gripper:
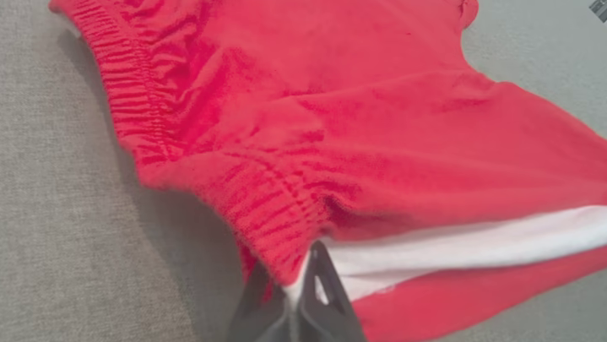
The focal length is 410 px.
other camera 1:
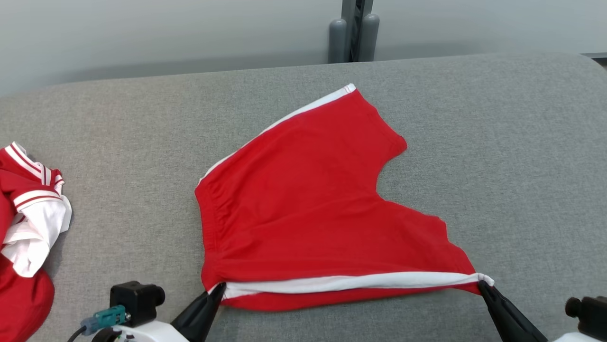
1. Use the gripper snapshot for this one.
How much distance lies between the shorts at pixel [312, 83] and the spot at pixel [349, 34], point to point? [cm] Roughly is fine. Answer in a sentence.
The spot at pixel [349, 34] lies at a distance from the shorts at pixel [312, 83] of about 6 cm.
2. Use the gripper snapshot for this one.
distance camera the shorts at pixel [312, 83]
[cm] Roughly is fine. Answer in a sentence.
The distance from the camera to the shorts at pixel [312, 83] is 23 cm.
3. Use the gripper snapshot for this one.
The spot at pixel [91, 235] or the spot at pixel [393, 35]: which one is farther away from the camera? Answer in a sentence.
Checking the spot at pixel [91, 235] against the spot at pixel [393, 35], the farther from the camera turns out to be the spot at pixel [393, 35].
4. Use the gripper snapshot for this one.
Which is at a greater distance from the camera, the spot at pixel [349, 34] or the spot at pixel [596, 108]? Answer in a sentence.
Of the spot at pixel [349, 34] and the spot at pixel [596, 108], the one farther from the camera is the spot at pixel [596, 108].
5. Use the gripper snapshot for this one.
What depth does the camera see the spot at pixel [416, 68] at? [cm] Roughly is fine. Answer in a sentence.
Relative to the camera, the spot at pixel [416, 68] sits at a depth of 28 cm.
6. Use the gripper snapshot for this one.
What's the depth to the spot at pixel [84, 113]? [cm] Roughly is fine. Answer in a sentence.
The spot at pixel [84, 113] is at a depth of 18 cm.
